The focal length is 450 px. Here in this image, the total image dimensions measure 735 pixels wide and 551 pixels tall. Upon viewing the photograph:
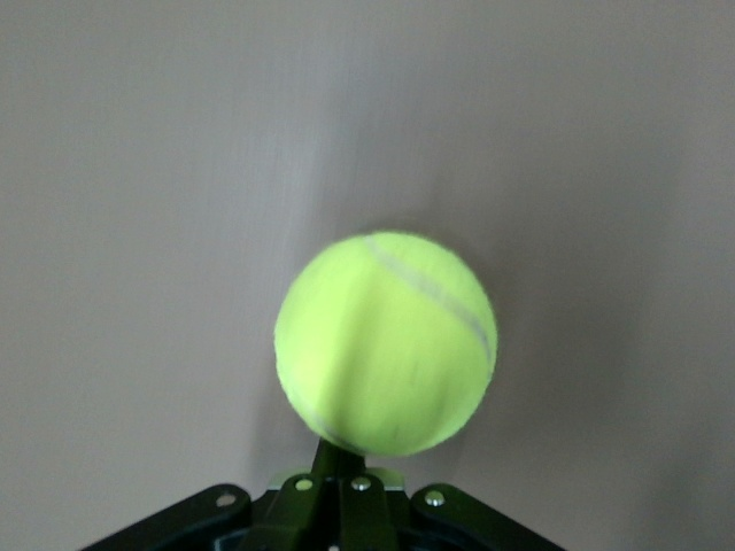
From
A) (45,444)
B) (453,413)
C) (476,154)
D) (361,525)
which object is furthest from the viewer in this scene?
(45,444)

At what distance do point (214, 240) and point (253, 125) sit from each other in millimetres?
44

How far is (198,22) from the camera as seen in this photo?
6.09 inches

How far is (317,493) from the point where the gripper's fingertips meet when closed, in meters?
0.051

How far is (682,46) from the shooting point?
5.79 inches

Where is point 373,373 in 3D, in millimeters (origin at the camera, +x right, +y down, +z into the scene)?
(1, 27, 128)

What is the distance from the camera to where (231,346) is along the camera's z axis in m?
0.168

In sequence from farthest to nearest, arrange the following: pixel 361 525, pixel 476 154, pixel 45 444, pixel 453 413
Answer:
pixel 45 444 > pixel 476 154 > pixel 453 413 > pixel 361 525

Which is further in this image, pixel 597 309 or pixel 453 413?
pixel 597 309

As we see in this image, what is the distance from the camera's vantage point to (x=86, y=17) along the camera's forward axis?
15.7cm

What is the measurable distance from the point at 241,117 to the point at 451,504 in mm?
139

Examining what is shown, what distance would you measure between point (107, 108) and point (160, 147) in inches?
0.93

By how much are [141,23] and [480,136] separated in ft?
0.413

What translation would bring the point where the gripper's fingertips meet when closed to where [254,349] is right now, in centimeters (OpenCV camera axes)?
(-3.4, -3.6, 0.3)

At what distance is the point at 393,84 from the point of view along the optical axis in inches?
6.05

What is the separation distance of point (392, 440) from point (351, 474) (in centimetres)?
1.5

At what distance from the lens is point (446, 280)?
13.6 cm

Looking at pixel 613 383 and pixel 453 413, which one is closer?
pixel 453 413

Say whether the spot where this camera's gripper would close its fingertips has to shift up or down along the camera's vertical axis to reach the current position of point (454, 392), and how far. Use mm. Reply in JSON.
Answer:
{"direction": "up", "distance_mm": 29}

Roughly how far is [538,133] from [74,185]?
0.554 feet

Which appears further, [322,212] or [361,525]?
[322,212]

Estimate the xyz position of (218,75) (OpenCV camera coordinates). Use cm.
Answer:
(-5.4, -7.3, 15.6)

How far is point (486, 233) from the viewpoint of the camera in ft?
0.517

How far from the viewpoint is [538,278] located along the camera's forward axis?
0.158m

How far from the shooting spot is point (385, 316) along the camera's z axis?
0.426ft

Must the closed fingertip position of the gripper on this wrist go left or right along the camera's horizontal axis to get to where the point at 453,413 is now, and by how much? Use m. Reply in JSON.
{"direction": "right", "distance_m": 0.035}

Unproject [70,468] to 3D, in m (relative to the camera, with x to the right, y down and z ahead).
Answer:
(-0.121, 0.076, 0.177)
